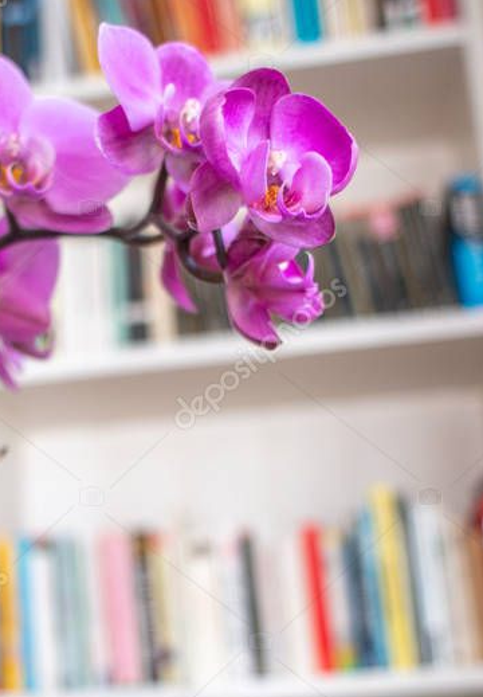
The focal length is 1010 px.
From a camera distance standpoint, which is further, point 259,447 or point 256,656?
point 259,447

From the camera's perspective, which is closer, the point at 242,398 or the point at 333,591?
the point at 333,591

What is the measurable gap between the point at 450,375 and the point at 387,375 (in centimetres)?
9

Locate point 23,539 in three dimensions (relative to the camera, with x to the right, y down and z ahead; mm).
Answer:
(-293, 256, 1330)

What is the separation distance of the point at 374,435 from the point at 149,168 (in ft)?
3.90

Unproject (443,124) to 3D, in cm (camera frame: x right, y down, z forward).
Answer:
(31, -34, 161)

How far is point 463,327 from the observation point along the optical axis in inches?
49.9

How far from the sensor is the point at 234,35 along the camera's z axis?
1.48m

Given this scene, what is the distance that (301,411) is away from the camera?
159cm

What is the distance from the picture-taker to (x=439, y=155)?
1673 millimetres

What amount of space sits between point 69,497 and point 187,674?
1.47 feet

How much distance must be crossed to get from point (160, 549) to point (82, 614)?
0.13 meters

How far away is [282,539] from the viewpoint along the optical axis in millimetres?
1304

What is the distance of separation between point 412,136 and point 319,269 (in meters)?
0.41

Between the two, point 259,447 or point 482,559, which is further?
point 259,447

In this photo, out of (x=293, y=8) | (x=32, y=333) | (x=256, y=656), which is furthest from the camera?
(x=293, y=8)

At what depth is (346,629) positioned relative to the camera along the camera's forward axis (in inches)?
49.4

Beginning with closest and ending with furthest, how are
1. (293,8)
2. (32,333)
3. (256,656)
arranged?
(32,333)
(256,656)
(293,8)

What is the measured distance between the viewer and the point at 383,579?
49.3 inches

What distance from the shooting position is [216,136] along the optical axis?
0.38 m

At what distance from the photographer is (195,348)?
1.32 meters

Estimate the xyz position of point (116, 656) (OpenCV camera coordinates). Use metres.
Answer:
(-0.16, 0.40, 1.27)

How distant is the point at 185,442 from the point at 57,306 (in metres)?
0.32
